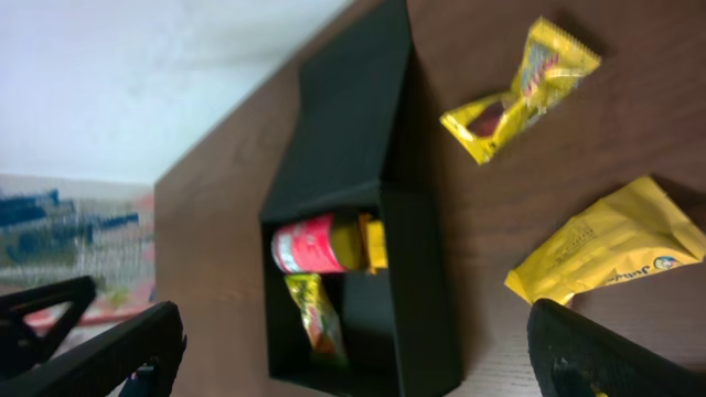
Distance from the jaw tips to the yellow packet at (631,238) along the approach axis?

Roughly 11 cm.

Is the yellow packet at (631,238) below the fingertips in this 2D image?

No.

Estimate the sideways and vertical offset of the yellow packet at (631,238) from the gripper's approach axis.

The in-plane displacement from the gripper axis to the yellow packet at (631,238) amounts to 16 cm to the right and 4 cm down.

